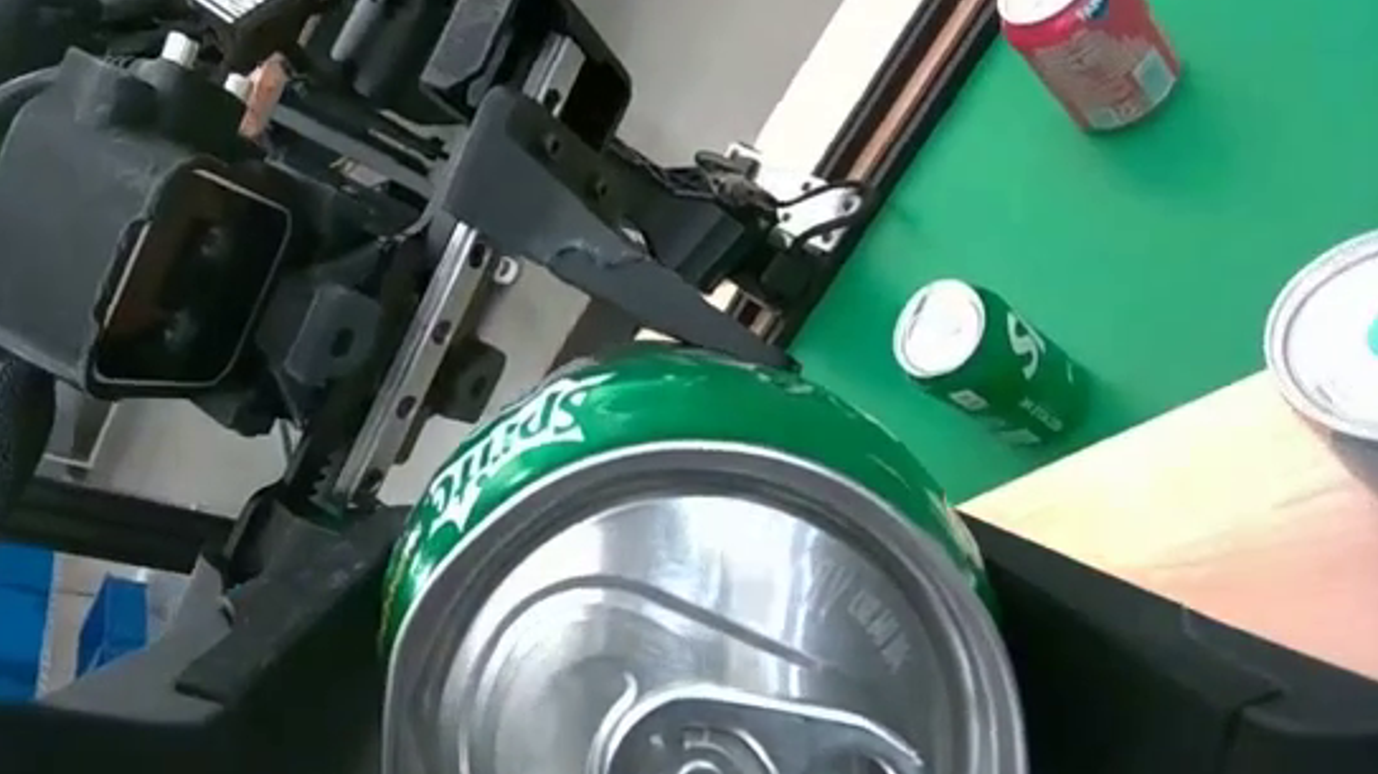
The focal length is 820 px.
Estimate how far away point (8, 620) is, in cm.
324.4
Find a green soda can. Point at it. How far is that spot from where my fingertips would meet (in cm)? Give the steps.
Where the fingertips would meet: at (663, 539), depth ≈ 10.9 cm
Green soda can: at (983, 361), depth ≈ 43.4 cm
Ahead = object depth − fingertip depth = 43.4 − 10.9 = 32.5 cm
Right of the fingertips ≈ 20.3 cm
Down from the fingertips ≈ -3.9 cm
Straight-line distance = √(ahead² + right² + down²) = √(32.5² + 20.3² + (-3.9)²) = 38.5 cm
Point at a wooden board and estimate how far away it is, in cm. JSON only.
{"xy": [1209, 506], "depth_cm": 31.5}
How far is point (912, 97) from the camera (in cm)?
65.8
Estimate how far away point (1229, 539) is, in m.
0.307
